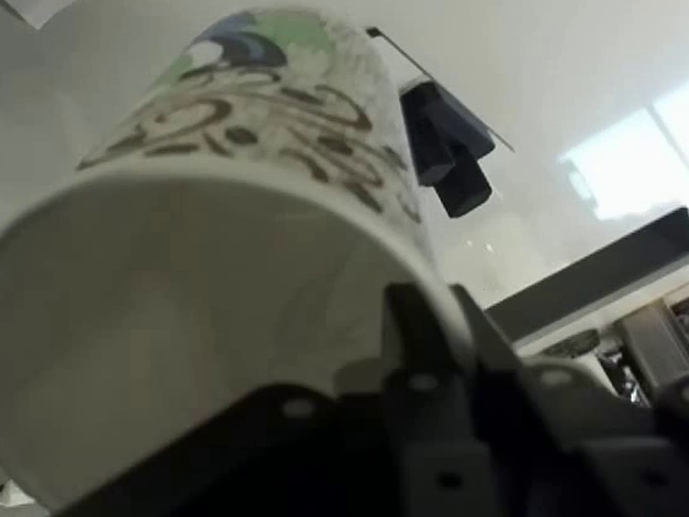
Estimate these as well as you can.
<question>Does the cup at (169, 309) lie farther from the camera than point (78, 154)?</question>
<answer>no</answer>
